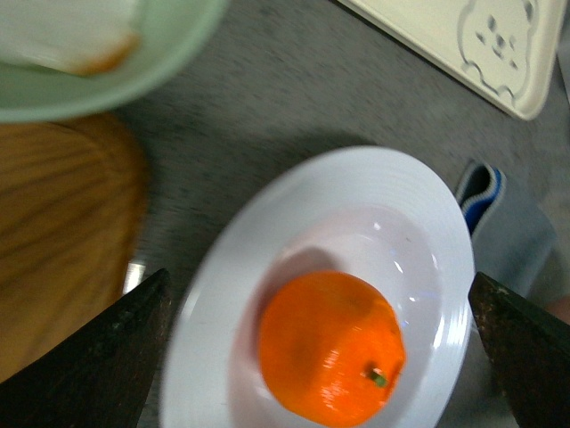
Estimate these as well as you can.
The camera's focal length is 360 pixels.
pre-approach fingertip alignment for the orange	Right: 10 millimetres and down: 48 millimetres.
